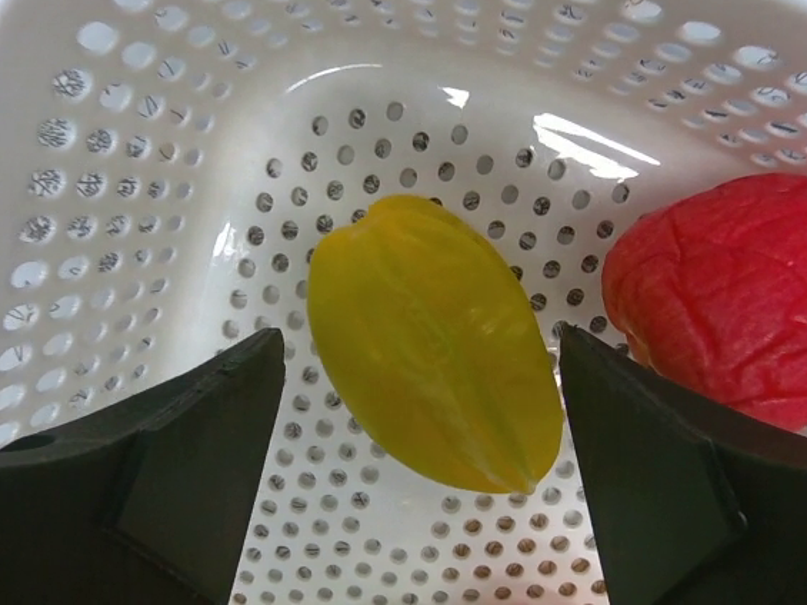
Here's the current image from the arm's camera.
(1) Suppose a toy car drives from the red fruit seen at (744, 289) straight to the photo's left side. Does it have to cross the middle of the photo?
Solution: yes
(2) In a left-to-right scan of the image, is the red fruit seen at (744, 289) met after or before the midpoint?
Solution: after
